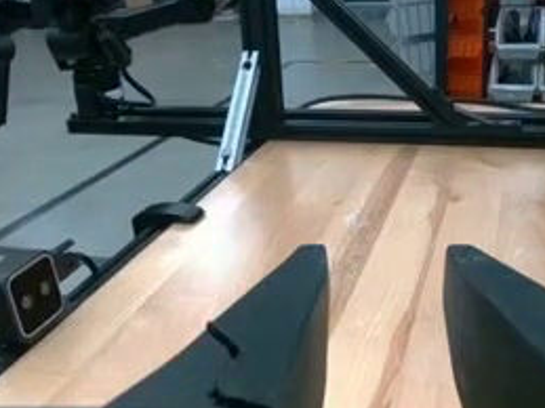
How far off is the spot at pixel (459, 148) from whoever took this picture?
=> Roughly 72.2 cm
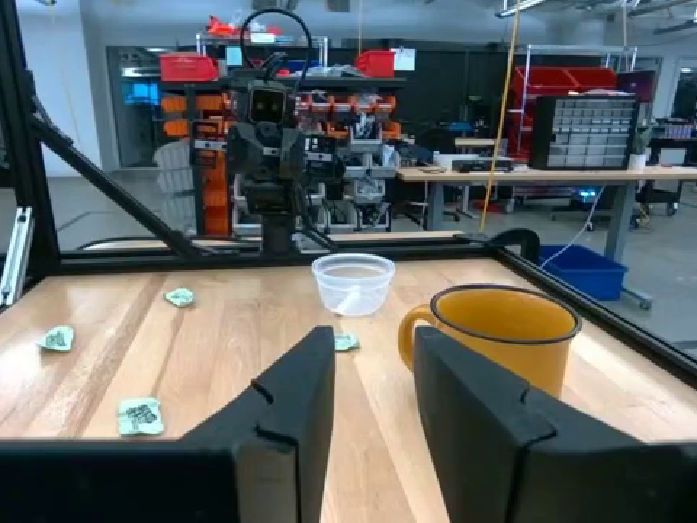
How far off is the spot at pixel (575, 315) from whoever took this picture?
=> Roughly 35.3 cm
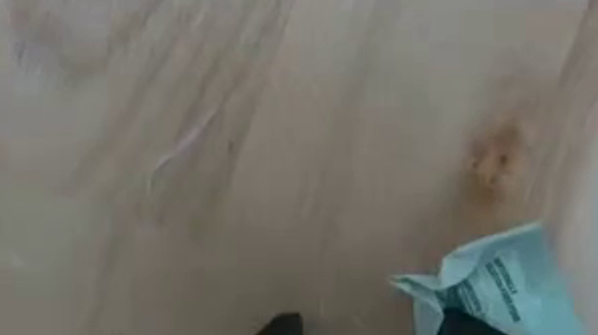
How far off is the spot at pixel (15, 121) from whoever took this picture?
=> Roughly 10.1 cm
